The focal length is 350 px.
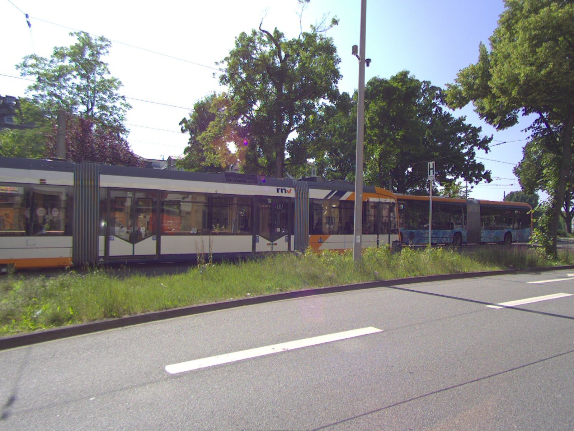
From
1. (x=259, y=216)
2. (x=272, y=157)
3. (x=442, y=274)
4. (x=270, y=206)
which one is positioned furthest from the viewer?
(x=272, y=157)

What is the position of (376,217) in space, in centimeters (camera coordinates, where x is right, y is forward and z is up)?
(420, 1665, -8)

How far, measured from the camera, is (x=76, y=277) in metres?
6.29

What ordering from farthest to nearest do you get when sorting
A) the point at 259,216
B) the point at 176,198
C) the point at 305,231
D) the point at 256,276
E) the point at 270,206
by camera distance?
the point at 259,216 > the point at 305,231 > the point at 270,206 > the point at 176,198 > the point at 256,276

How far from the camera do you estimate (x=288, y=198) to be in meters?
14.1

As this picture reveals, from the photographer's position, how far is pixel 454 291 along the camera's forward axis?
308 inches

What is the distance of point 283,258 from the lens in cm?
931

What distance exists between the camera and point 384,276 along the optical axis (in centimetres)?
917

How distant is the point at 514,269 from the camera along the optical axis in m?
11.8

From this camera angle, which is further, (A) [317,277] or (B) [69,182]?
(B) [69,182]

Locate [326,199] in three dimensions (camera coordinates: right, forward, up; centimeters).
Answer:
(169, 1523, 65)

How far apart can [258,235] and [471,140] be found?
4016cm

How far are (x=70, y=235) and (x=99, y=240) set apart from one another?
79cm

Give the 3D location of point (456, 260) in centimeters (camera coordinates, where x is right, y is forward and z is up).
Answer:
(537, 1125, -137)

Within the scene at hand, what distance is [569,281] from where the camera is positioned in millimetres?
9233

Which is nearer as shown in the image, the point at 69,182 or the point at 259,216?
the point at 69,182

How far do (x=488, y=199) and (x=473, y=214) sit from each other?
2178 millimetres

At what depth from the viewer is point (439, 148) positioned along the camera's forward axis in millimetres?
47597

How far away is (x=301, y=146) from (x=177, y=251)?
48.8 ft

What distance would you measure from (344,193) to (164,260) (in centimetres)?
798

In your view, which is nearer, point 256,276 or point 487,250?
point 256,276

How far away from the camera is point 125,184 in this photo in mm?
11223

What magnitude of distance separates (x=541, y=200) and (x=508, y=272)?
594cm
